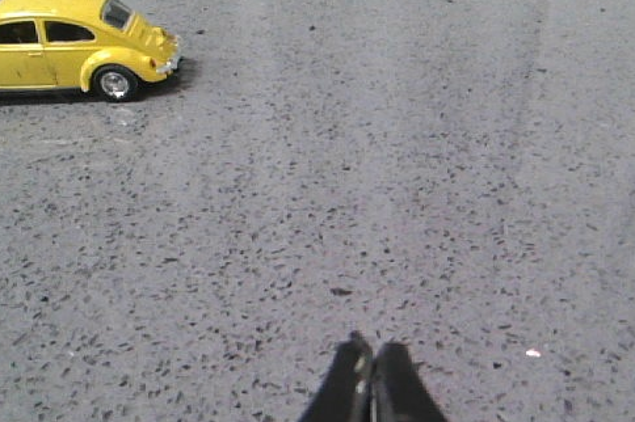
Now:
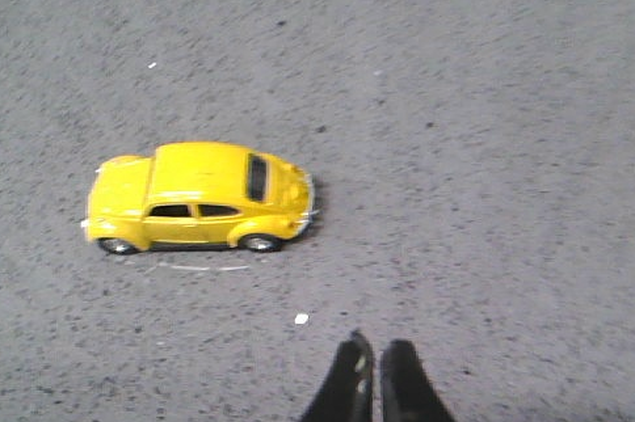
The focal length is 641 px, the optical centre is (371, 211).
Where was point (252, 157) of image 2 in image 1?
[114, 3]
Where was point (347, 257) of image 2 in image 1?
[216, 103]
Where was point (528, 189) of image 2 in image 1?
[410, 61]
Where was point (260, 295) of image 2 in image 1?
[111, 128]
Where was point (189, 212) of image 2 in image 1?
[35, 35]
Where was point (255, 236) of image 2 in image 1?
[110, 69]
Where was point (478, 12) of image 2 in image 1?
out of view
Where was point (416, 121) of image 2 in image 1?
[299, 28]
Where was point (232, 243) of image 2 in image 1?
[84, 85]
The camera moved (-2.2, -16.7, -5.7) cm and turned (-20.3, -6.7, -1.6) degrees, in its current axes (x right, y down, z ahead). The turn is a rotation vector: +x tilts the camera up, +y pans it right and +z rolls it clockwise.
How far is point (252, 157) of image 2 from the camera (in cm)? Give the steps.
Same point in image 1: (114, 3)
Lens distortion: small
Without the rotation = (114, 3) rotated by (20.3, 6.7, 1.6) degrees = (165, -286)
Disparity in y = -286 - 157 = -443 px
Pixels from centre = -286 - 211 = -497 px
Depth = (focal length * move down - pixels from centre * move ahead) / disparity = (641 * (-16.7) - (-497) * (-5.7)) / (-443) = (-10704.7 - 2832.9) / (-443) = -13537.6 / (-443) = 30.6 cm
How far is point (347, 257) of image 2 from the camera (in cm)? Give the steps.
Same point in image 1: (216, 103)
Lens distortion: small
Without the rotation = (216, 103) rotated by (20.3, 6.7, 1.6) degrees = (286, -155)
Disparity in y = -155 - 257 = -412 px
Pixels from centre = -155 - 211 = -366 px
Depth = (focal length * move down - pixels from centre * move ahead) / disparity = (641 * (-16.7) - (-366) * (-5.7)) / (-412) = (-10704.7 - 2086.2) / (-412) = -12790.9 / (-412) = 31.0 cm
